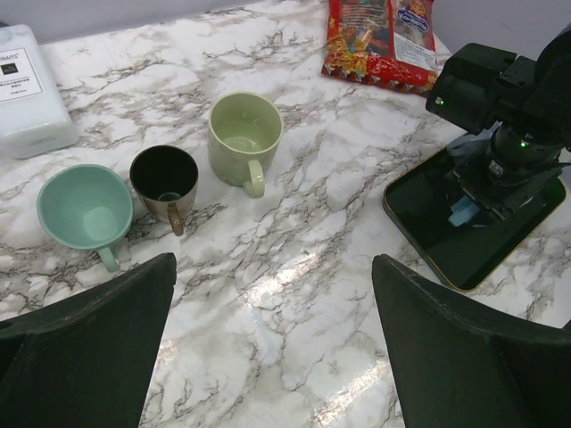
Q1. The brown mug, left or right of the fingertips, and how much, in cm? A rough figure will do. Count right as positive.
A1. -14

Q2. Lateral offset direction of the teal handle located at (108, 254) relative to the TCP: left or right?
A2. left

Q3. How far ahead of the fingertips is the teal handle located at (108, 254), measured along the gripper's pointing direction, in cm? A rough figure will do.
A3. 11

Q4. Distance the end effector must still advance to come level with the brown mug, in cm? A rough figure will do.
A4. 21

